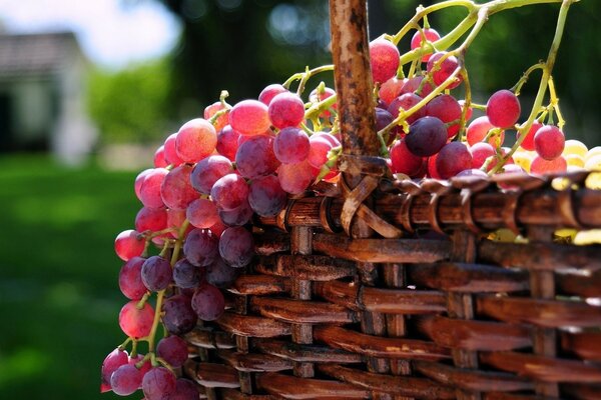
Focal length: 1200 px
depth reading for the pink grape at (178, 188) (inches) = 23.5
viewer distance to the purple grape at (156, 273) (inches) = 23.4
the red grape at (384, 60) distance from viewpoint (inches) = 23.8
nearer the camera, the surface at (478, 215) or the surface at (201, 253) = surface at (478, 215)
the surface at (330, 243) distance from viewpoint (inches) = 21.8
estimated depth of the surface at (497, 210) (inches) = 19.3
